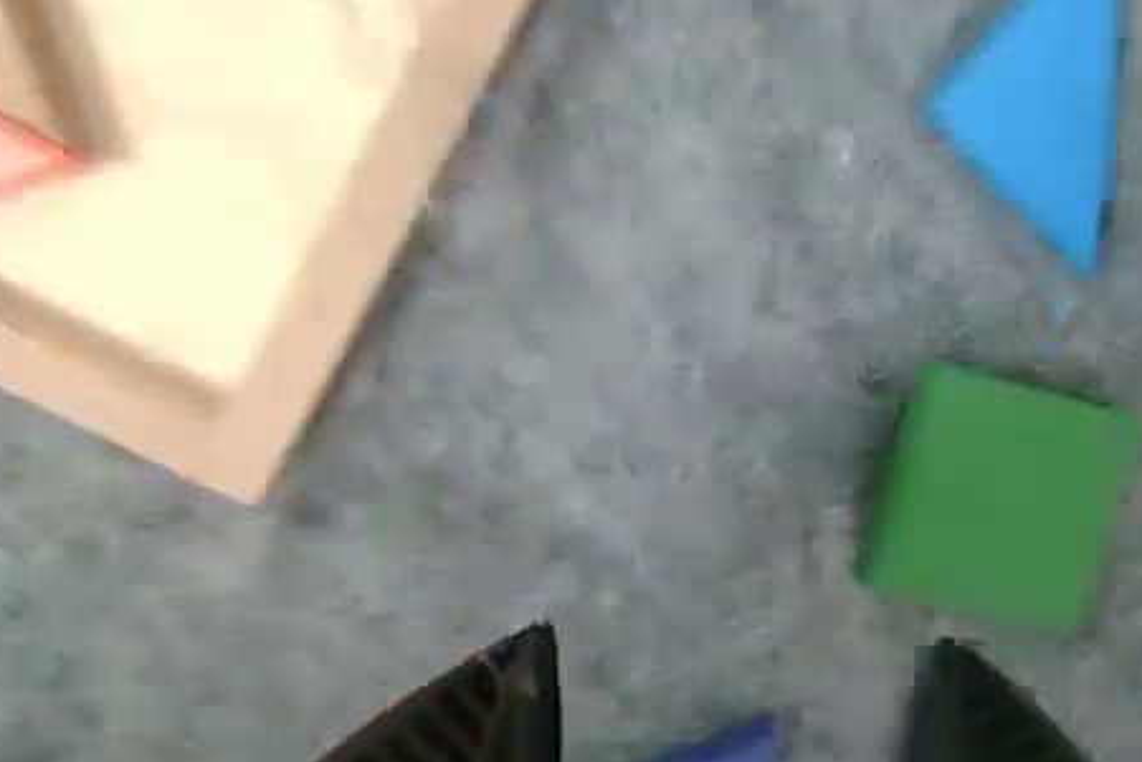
Any idea how wide the green square is?
Approx. 3.6cm

Depth to the green square, please.
Approx. 17.6cm

depth of the blue triangle at <1026, 105>
Approx. 15.7cm

